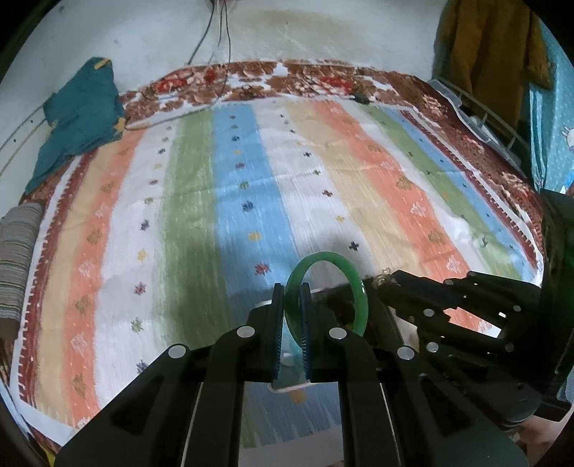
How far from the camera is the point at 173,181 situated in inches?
15.21

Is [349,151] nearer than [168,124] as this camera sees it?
Yes

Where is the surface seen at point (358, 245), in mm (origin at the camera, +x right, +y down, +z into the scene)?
(106, 13, 332)

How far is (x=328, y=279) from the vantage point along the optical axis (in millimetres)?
296

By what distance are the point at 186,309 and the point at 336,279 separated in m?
0.205

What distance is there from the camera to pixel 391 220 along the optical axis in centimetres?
37.1

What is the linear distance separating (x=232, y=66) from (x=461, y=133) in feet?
3.509

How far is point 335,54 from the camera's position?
764mm

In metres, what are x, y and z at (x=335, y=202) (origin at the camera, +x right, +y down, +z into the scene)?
(0.078, -0.061, 0.379)

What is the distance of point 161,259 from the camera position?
288 mm

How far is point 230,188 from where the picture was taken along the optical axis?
38.6cm

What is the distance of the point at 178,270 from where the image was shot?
283 mm

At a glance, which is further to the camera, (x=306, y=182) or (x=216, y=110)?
(x=216, y=110)

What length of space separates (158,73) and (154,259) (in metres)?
0.900

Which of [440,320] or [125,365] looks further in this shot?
[125,365]

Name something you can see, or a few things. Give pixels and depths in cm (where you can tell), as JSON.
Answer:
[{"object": "translucent green ring-shaped bangle", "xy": [324, 287]}, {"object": "wide striped cloth", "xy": [251, 172], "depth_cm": 41.2}, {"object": "teal crumpled garment", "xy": [80, 118]}]

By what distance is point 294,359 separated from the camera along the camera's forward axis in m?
0.229

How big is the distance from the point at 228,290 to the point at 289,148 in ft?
1.107
